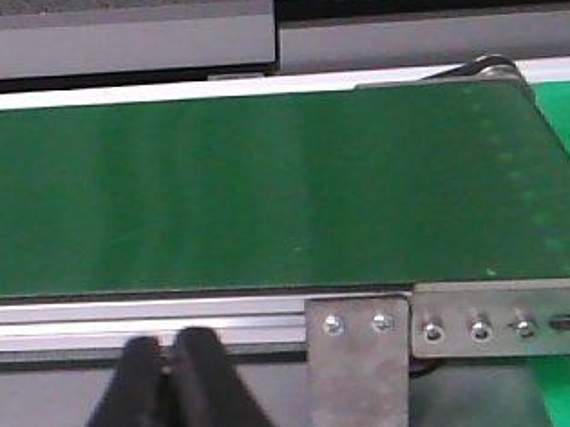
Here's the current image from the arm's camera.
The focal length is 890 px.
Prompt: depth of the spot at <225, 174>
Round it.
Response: 37 centimetres

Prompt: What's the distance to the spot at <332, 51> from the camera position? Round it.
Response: 61 centimetres

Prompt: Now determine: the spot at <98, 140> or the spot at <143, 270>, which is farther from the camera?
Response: The spot at <98, 140>

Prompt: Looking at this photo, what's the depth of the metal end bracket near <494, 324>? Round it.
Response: 30 centimetres

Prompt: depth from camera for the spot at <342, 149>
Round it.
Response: 38 centimetres

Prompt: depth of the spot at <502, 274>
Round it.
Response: 31 centimetres

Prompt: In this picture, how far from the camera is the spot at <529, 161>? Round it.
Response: 37 centimetres

